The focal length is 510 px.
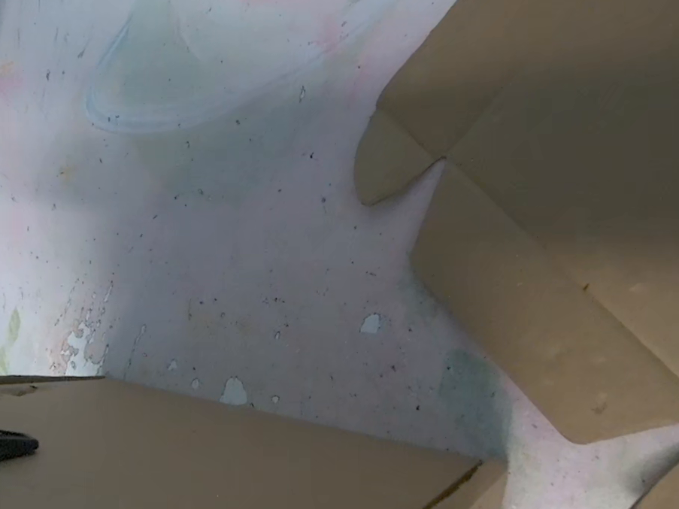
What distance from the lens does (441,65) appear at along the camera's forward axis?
11.24 inches

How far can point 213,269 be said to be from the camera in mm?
331

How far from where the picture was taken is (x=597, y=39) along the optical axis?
25.5 cm

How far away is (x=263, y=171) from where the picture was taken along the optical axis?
0.325 m

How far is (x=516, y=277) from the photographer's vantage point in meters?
0.249

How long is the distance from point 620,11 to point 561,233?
0.303 ft

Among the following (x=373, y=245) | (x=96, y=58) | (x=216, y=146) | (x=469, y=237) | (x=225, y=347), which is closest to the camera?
(x=469, y=237)

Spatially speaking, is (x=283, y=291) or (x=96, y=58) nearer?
(x=283, y=291)

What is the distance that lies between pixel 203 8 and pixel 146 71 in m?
0.059

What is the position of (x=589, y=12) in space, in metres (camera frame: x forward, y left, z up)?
(0.259, -0.111, 0.099)

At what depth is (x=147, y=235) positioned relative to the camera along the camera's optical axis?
36.1 cm

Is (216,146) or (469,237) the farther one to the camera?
(216,146)

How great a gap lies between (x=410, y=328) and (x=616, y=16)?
15.8 centimetres

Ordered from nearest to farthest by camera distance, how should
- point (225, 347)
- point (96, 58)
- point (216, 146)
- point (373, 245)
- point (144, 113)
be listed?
point (373, 245) < point (225, 347) < point (216, 146) < point (144, 113) < point (96, 58)

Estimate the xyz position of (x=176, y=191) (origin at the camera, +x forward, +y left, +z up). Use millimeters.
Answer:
(355, 114, 39)

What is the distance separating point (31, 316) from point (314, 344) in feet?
0.894

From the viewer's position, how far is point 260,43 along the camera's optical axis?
0.341 m

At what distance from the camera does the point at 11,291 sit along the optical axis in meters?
0.424

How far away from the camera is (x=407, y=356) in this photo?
26.6 cm

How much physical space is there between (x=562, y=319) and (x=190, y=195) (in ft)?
0.785

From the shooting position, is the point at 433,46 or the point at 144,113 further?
the point at 144,113

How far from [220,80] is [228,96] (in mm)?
14

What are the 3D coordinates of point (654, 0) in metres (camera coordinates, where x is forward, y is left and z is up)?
(0.248, -0.132, 0.098)
